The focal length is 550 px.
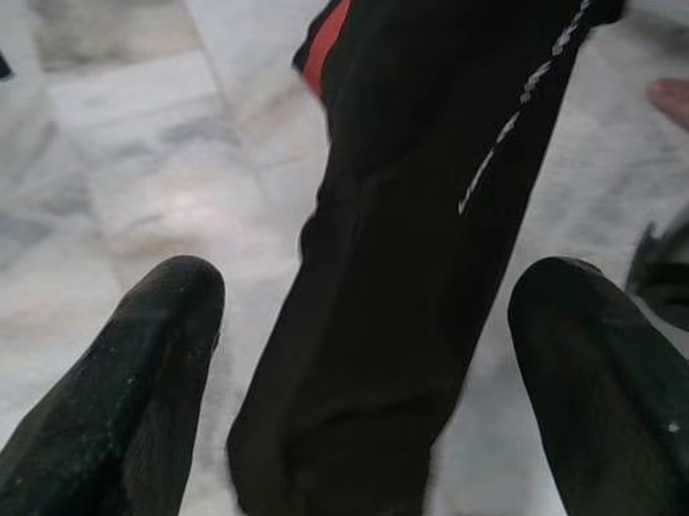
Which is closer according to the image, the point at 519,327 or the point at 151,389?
the point at 151,389

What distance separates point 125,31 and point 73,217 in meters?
0.39

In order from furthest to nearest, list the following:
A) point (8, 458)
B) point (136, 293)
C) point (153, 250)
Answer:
point (153, 250) > point (136, 293) > point (8, 458)

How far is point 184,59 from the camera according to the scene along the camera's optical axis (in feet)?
3.29

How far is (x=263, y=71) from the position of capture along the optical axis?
97.9 cm

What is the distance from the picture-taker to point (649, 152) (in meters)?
0.89

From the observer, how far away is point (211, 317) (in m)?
0.10

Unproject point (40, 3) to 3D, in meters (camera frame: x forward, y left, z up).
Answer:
(1.094, 0.614, 0.515)

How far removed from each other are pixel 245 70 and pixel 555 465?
0.99 metres

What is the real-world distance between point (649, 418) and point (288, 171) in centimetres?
86.5

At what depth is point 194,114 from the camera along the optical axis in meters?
0.96

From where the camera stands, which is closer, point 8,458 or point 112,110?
point 8,458

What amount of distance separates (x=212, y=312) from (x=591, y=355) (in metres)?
0.06

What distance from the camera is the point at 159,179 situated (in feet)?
3.01

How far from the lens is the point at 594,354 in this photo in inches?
2.87

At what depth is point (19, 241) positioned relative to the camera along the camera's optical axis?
2.956ft

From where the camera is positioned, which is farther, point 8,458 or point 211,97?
point 211,97

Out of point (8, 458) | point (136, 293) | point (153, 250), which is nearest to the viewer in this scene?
point (8, 458)

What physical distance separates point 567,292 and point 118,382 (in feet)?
0.22

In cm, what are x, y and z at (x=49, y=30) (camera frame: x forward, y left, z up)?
(106.3, 58.2, 44.8)

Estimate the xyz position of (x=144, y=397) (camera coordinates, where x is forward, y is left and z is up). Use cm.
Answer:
(6.2, 2.3, -1.6)

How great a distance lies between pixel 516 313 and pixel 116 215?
2.959 ft

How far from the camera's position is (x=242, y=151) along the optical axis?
3.030 feet
